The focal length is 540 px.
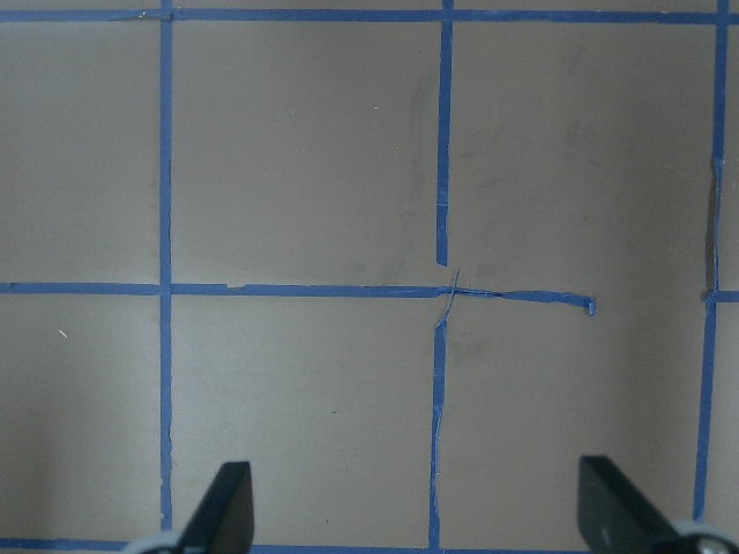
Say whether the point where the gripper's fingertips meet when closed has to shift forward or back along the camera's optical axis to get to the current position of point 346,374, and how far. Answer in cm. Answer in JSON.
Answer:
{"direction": "forward", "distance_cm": 31.8}

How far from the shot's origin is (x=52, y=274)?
47.7 centimetres

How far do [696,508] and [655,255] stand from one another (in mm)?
233

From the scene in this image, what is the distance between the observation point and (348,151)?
1.533 feet

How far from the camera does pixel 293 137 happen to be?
0.47 m

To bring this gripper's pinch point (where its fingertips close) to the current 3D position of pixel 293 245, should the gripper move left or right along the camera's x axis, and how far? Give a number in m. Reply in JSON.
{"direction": "left", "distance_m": 0.080}

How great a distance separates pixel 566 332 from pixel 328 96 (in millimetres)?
294

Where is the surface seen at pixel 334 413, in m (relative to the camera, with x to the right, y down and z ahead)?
(-0.033, 0.121, 0.481)

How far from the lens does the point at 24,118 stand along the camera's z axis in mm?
469

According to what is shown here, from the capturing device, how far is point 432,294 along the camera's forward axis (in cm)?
47.4

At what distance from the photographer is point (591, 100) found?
46.2 centimetres

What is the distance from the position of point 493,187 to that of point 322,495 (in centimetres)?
31.5

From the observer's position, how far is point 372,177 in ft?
1.54

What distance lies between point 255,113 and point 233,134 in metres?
0.03

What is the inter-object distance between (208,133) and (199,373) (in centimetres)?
21.3

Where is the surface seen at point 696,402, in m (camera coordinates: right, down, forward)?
(0.291, 0.110, 0.476)

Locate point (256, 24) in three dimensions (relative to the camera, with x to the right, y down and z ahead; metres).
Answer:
(-0.098, -0.220, 0.462)

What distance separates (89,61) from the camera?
0.47m

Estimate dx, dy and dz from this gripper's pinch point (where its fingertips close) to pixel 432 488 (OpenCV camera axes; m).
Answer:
(0.043, 0.132, 0.323)

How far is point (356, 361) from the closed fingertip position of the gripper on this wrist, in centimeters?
31.9

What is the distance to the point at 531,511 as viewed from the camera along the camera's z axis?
19.05 inches

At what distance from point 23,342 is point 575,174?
1.682 feet
